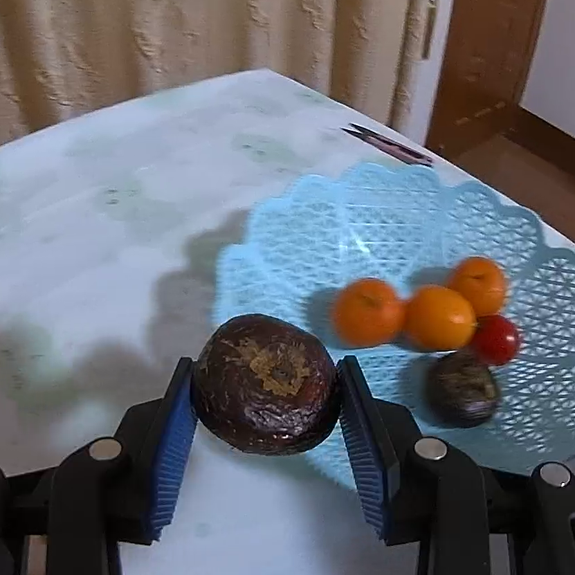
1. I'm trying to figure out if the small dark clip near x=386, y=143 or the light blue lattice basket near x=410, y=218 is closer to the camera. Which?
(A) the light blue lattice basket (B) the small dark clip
A
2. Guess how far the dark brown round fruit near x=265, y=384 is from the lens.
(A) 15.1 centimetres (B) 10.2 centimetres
B
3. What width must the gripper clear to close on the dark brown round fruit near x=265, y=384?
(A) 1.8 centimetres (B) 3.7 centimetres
B
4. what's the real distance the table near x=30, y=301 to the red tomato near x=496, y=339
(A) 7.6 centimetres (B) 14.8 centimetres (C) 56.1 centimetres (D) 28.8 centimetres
D
